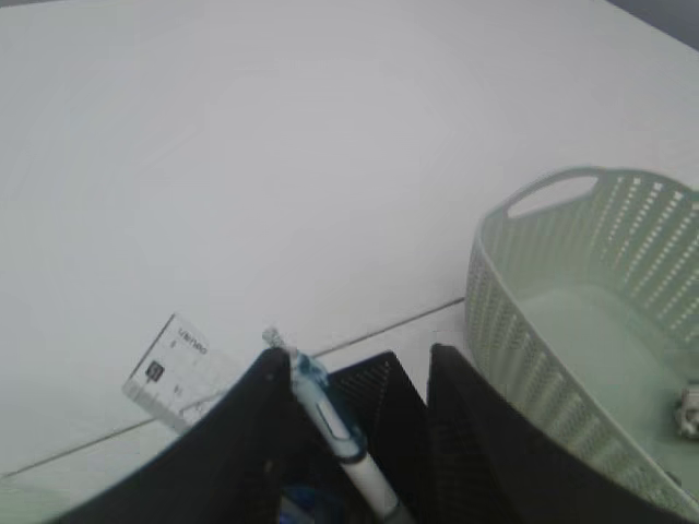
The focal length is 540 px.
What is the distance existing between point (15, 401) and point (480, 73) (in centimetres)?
51.4

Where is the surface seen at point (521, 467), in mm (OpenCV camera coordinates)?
(23, 30, 73)

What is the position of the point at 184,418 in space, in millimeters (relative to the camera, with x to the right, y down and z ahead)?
(-53, 56, 172)

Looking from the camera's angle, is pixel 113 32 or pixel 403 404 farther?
pixel 113 32

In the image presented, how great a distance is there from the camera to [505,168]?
47.3cm

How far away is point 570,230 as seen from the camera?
34.9cm

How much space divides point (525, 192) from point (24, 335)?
0.31 m

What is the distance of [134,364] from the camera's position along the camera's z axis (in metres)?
0.32

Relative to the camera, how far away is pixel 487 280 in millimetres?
274

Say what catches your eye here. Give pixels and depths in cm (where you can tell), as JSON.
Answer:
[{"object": "ruler", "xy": [175, 370], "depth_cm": 17.1}, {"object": "pen", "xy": [340, 437]}]

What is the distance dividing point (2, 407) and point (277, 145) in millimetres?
284

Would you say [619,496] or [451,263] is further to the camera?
[451,263]

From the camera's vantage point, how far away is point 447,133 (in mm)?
507

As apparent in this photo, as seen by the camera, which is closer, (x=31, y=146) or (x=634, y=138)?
(x=31, y=146)

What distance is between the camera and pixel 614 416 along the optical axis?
314 millimetres

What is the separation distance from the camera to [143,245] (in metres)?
0.39

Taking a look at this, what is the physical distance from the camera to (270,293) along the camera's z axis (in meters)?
0.36

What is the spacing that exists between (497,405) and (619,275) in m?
0.32
